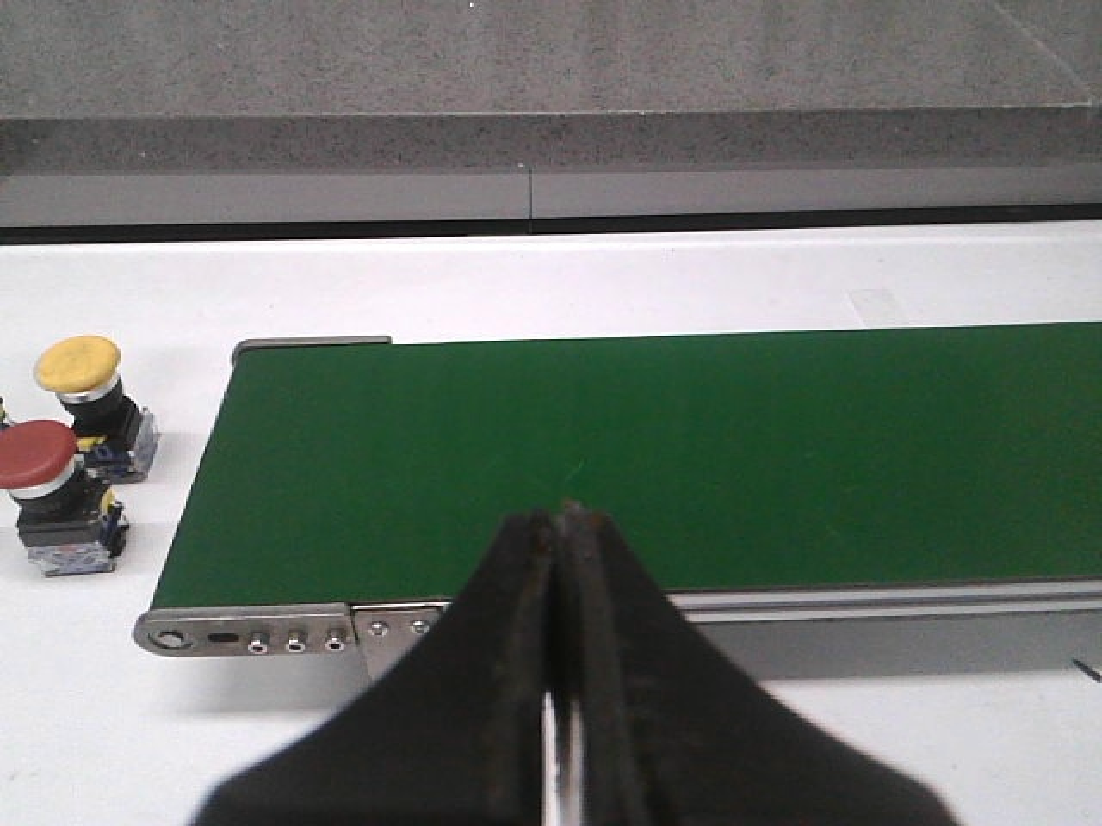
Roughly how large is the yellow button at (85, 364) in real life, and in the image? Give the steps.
Real span: about 3.6 cm
Opposite edges: (37, 364), (116, 364)
Apparent span = 116 - 37 = 79 px
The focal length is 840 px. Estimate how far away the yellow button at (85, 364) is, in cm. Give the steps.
Distance from the camera = focal length * real span / apparent span = 840 * 3.6 / 79 = 38.3 cm
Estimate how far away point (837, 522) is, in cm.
34.7
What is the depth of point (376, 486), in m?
0.364
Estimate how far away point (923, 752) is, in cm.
34.8
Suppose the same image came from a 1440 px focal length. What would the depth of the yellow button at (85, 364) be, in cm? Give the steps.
Distance from the camera = focal length * real span / apparent span = 1440 * 3.6 / 79 = 65.6 cm
